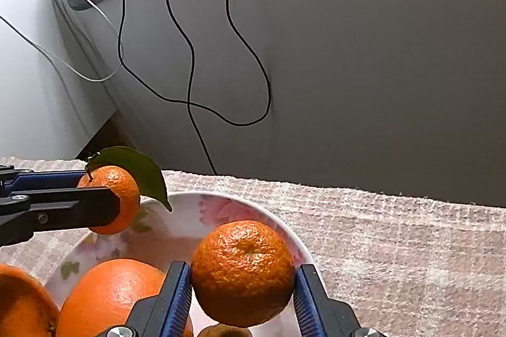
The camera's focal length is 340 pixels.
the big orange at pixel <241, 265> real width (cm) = 3.6
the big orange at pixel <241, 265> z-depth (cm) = 10.8
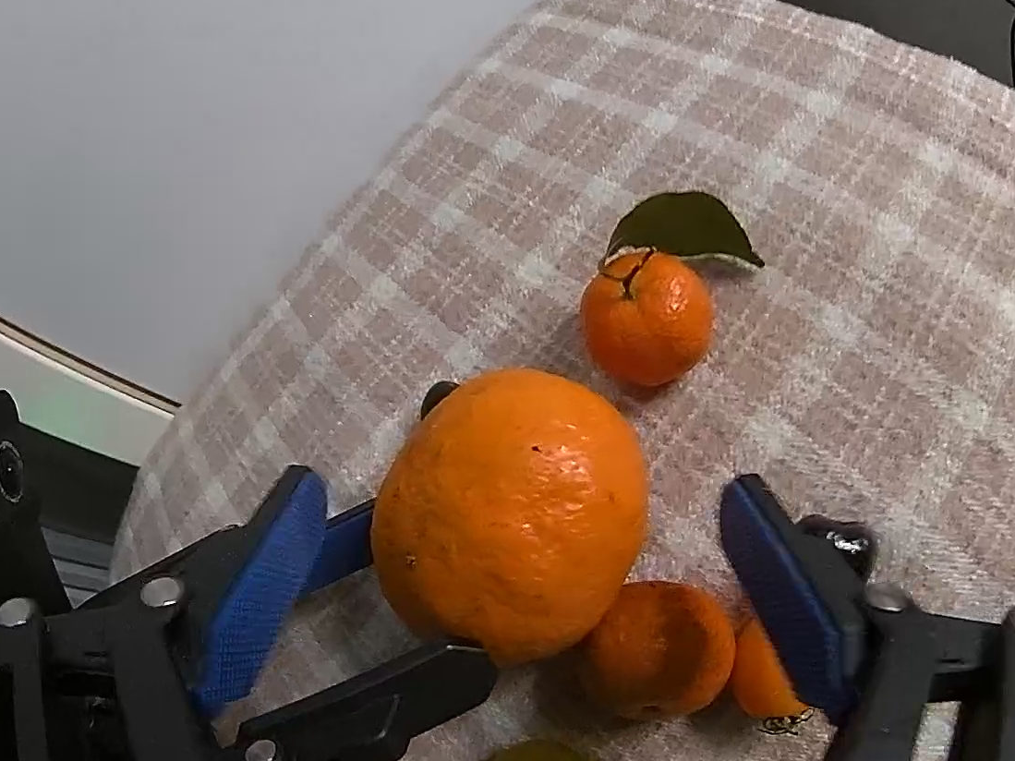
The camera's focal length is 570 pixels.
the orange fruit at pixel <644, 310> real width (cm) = 3.6
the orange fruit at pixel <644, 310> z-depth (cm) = 14.5
